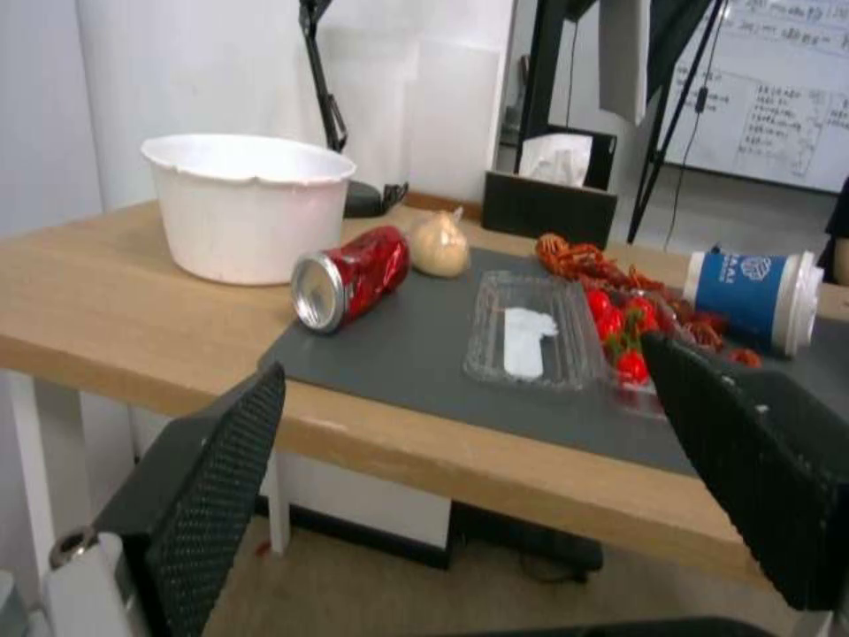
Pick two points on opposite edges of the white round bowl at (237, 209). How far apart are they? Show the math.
True size ≈ 18.5 cm
Edges: (160, 205), (342, 215)
Size in the image = sqrt((342 - 160)^2 + (215 - 205)^2) = 182 px
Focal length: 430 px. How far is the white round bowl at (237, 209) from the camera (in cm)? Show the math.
Depth = focal length * true size / size in the image = 430 * 18.5 / 182 = 43.7 cm
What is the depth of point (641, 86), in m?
1.198
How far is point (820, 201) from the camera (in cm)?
250.1
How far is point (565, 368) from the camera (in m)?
0.383
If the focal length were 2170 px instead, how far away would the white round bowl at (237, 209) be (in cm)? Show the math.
Depth = focal length * true size / size in the image = 2170 * 18.5 / 182 = 220.6 cm
